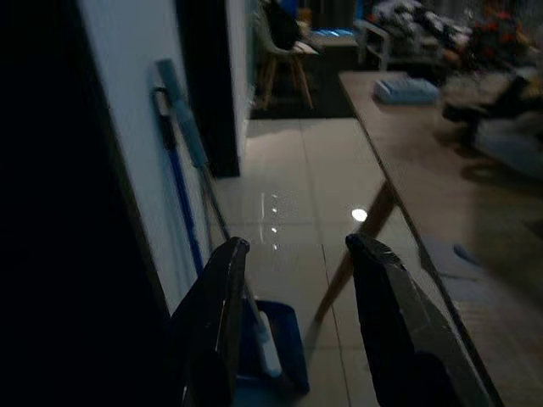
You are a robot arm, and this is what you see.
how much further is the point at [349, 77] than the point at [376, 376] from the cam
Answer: 27.4 in
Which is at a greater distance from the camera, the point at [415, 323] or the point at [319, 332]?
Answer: the point at [319, 332]
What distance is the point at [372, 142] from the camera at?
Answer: 19.6 in
